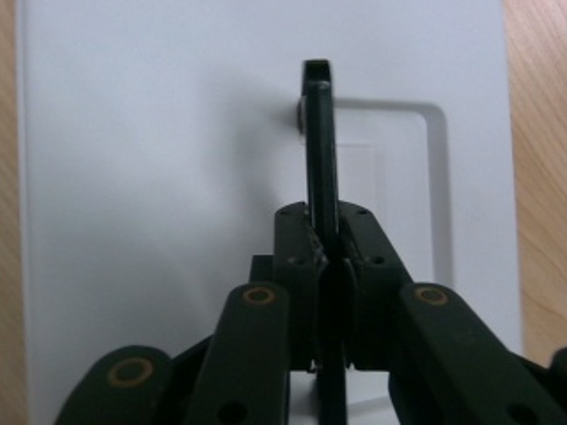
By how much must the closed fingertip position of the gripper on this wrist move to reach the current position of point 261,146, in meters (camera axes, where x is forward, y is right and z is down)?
(0.019, -0.018, -0.029)

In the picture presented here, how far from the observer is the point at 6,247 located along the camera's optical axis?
5.19 inches

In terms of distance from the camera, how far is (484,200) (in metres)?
0.16

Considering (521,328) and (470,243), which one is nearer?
(470,243)

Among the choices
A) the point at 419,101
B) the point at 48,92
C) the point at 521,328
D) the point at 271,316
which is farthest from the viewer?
the point at 521,328

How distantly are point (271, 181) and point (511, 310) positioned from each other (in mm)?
126

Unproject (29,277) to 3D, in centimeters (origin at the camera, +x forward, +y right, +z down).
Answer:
(13.3, -8.8, 2.2)

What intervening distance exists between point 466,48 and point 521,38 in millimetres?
63

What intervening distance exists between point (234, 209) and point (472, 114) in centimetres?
10.3

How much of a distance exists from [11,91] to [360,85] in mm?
123

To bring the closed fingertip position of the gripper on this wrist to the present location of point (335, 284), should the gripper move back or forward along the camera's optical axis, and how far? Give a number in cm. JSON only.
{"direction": "back", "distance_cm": 2.4}

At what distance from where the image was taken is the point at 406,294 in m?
0.07

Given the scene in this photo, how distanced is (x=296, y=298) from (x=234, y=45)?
0.301 ft

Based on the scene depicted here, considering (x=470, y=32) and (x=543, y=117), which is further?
(x=543, y=117)

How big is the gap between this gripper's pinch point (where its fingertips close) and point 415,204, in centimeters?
5.7

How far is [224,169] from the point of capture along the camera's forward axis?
0.13 metres

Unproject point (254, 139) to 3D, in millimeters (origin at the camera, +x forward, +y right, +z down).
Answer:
(130, -10, -25)

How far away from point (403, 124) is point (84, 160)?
0.11 m

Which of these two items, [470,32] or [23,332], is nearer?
[23,332]

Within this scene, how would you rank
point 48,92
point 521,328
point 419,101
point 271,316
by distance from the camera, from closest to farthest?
point 271,316 → point 48,92 → point 419,101 → point 521,328

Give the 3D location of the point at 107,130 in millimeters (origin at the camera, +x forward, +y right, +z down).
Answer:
(120, -55, -26)

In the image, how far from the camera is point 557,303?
0.631 feet

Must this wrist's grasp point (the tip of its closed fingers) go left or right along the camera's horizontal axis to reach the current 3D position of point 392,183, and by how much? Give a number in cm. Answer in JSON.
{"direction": "right", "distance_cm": 3.2}

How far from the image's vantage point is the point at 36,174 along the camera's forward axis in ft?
0.38

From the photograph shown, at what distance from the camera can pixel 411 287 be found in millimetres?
73

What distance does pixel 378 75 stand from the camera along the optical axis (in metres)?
0.14

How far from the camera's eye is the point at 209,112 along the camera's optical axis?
0.13m
